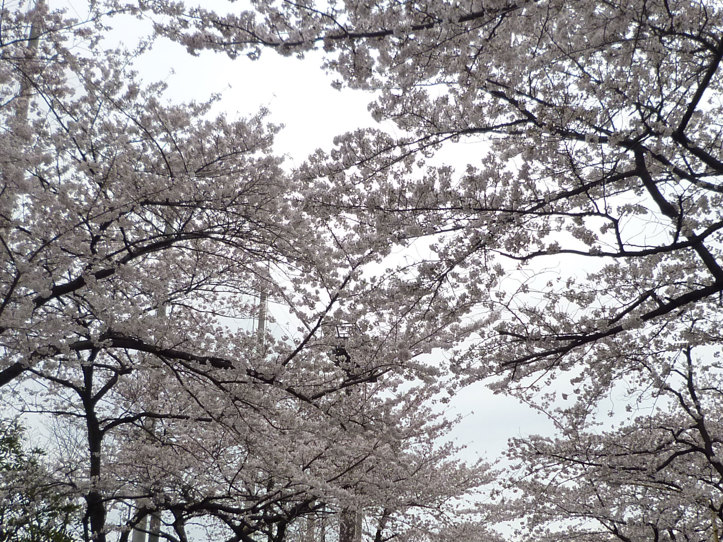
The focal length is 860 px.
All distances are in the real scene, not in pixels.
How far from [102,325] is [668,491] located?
14655 millimetres

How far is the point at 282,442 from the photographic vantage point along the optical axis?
13952mm

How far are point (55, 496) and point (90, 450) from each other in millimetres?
1838

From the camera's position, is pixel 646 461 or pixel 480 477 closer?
pixel 646 461

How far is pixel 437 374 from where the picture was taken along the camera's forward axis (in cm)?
1312

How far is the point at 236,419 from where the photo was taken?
42.1 ft

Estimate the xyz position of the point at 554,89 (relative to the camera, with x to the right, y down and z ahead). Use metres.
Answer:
(1.94, -1.81, 8.76)

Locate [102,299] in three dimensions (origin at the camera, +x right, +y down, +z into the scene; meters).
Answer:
(-3.23, 0.37, 10.83)

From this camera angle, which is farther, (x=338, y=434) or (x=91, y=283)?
(x=338, y=434)

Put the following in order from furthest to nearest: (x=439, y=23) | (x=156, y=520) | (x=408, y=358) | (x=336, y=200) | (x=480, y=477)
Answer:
1. (x=480, y=477)
2. (x=156, y=520)
3. (x=408, y=358)
4. (x=336, y=200)
5. (x=439, y=23)

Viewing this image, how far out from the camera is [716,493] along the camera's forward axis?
67.4 ft

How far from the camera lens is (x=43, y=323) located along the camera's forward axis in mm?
10613

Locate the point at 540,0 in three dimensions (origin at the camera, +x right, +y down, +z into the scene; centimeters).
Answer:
(131, -197, 644)

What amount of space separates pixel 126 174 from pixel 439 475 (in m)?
17.5

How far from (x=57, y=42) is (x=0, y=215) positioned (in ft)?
8.06

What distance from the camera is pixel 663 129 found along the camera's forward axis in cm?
812

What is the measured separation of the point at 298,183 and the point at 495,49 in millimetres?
3717

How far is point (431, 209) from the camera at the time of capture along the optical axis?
9.77m

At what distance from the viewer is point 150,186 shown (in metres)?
10.6

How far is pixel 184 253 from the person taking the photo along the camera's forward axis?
43.8ft

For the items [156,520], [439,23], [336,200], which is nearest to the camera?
[439,23]

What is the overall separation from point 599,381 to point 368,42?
7.85m

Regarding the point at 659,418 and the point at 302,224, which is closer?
the point at 302,224
